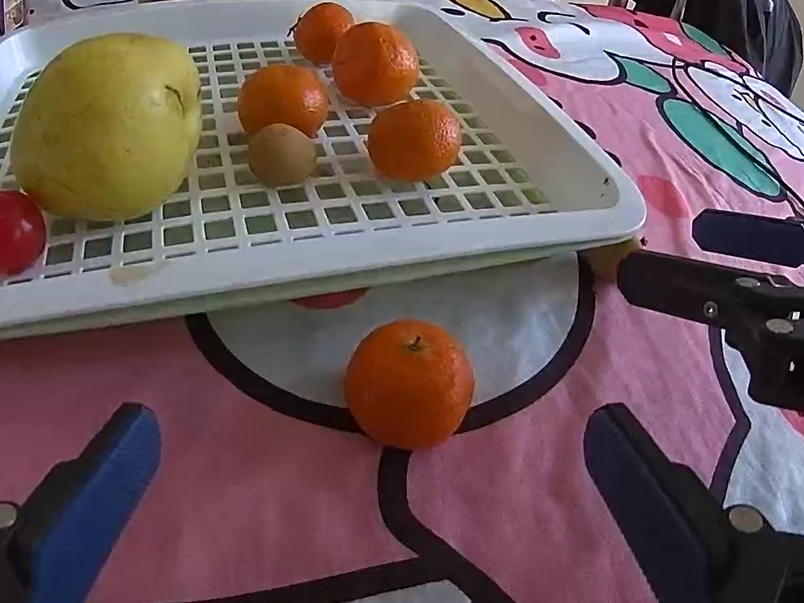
1. Set the gripper width for the small brown kiwi: how wide is it?
(a) 11 cm
(b) 4 cm
(c) 7 cm
(d) 3 cm
d
2. Of the large yellow-green pear and the small brown kiwi, which sits deeper in the scene?
(a) the small brown kiwi
(b) the large yellow-green pear
a
3. What's the loose round orange mandarin's width?
(a) 1 cm
(b) 4 cm
(c) 2 cm
b
4. I want to know how far the red cherry tomato @ (7, 231) is from the white perforated plastic tray @ (243, 293).
(a) 6 cm
(b) 4 cm
(c) 9 cm
(d) 14 cm
c
